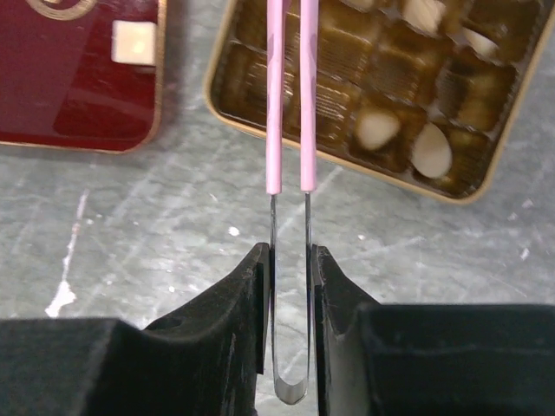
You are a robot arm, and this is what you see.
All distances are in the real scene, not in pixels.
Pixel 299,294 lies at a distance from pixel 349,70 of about 16.9 cm.
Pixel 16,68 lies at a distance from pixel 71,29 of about 5.1 cm.
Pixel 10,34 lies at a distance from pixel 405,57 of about 27.9 cm.
